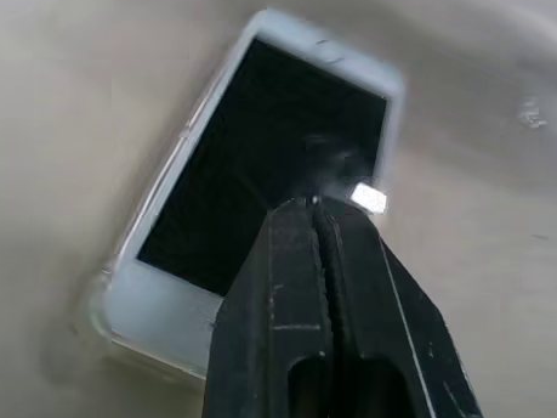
Is the surface at (86, 374) out past 20 centimetres from the camera? True or false?
Answer:
false
Is the surface at (550, 231) out past 40 centimetres from the camera? True or false?
Answer:
false
Is the surface at (307, 236) out past 20 centimetres from the camera? True or false?
Answer:
false
Is the surface at (191, 331) out past 20 centimetres from the camera? True or false?
Answer:
false
Is the surface at (162, 170) out past 21 centimetres from the camera? True or false?
Answer:
false
